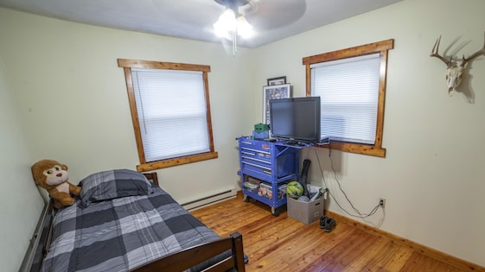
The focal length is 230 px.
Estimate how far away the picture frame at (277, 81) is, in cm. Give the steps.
Edge pixels: (266, 82), (286, 79)
True size ≈ 29.2 cm
Apparent size = √((286 − 266)² + (82 − 79)²) = 20 px
Distance from the camera = focal length × true size ÷ apparent size = 230 × 29.2 ÷ 20 = 335.8 cm
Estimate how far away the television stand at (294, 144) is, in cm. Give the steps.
Edge pixels: (282, 142), (309, 145)
True size ≈ 32.5 cm
Apparent size = √((309 − 282)² + (145 − 142)²) = 27 px
Distance from the camera = focal length × true size ÷ apparent size = 230 × 32.5 ÷ 27 = 276.9 cm
